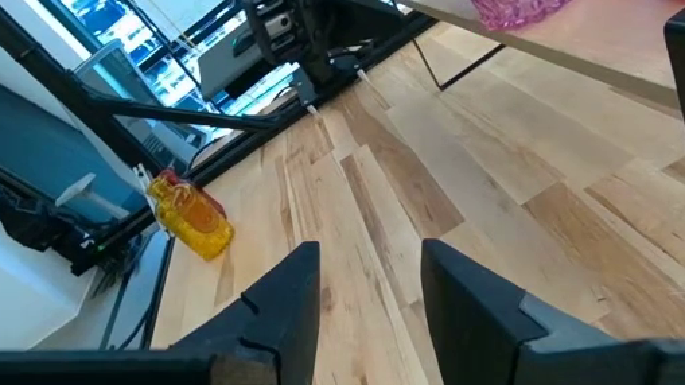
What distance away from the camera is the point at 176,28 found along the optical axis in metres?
3.33

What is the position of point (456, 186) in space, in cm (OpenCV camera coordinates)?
(11.3, -0.6, 43.6)

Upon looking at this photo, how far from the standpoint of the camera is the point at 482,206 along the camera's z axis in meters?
0.40

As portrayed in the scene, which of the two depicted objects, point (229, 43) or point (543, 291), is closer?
point (543, 291)

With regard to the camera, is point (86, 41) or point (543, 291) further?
point (86, 41)

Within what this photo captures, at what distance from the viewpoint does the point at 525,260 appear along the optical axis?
0.34m

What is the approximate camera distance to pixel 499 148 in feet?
1.44

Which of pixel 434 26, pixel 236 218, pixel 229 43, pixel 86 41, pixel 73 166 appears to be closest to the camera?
pixel 236 218

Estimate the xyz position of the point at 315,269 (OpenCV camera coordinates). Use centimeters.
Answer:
(-0.6, 1.6, 9.0)

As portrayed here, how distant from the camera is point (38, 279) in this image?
2.90 metres

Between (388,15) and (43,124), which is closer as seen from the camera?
(388,15)

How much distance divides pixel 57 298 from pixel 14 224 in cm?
262.8

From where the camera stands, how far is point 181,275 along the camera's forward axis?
634mm

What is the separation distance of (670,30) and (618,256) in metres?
0.19

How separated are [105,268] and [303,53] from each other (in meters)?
3.60

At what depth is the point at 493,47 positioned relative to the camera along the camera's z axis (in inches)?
22.99

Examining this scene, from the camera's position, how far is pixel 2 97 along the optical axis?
9.949 ft

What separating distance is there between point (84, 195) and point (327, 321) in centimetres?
182.8

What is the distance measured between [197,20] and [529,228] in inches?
137.64

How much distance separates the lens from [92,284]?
3276 millimetres

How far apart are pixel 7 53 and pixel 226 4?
9.682ft

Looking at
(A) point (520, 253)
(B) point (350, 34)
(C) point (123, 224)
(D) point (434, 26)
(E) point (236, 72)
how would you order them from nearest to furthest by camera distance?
(B) point (350, 34), (A) point (520, 253), (D) point (434, 26), (C) point (123, 224), (E) point (236, 72)

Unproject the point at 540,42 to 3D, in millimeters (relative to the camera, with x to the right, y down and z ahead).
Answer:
(116, -88, 256)
